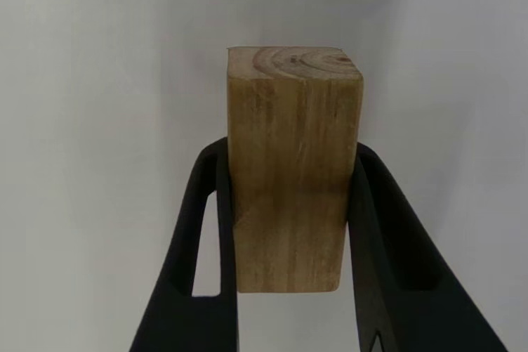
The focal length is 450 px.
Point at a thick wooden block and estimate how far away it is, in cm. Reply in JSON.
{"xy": [295, 85], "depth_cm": 9.3}
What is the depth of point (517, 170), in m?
0.171
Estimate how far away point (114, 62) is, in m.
0.143
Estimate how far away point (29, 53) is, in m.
0.140
